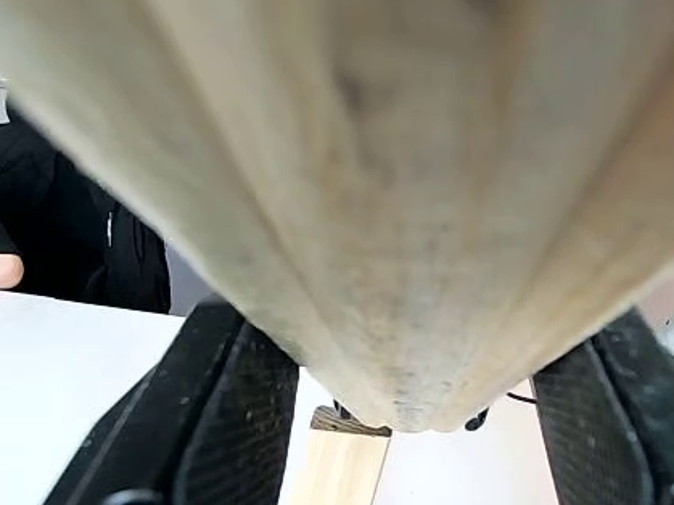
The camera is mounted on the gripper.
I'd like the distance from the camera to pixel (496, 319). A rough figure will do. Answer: Roughly 6 centimetres.
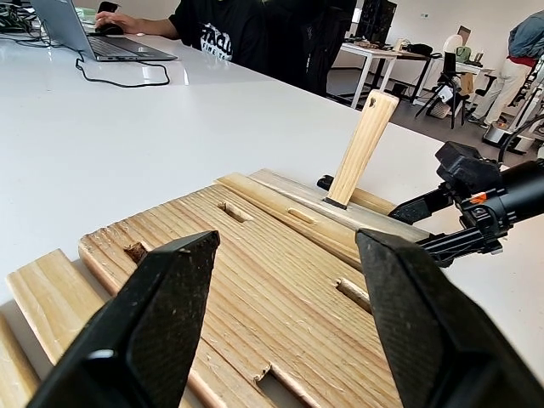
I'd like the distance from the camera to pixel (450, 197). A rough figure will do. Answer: Roughly 26 centimetres.
